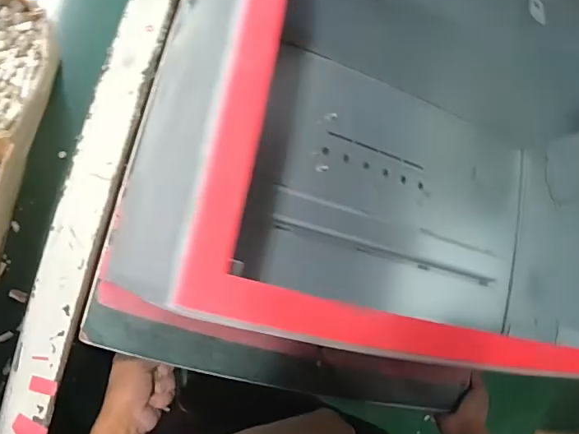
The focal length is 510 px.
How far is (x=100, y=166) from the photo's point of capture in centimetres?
44.7

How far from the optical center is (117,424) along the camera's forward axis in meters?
0.426

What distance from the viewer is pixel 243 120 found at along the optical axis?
0.192m

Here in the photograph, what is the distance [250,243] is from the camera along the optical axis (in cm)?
51.7

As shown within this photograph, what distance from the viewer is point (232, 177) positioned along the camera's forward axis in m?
0.187

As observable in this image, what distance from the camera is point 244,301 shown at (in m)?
0.186

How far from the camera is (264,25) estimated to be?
199mm

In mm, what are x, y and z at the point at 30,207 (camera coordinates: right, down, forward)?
(-240, -7, 430)

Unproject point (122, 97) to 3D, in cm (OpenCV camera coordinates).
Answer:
(-15.8, -11.5, 46.0)

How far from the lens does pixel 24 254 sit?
1.381 ft

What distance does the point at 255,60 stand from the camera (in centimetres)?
19.6
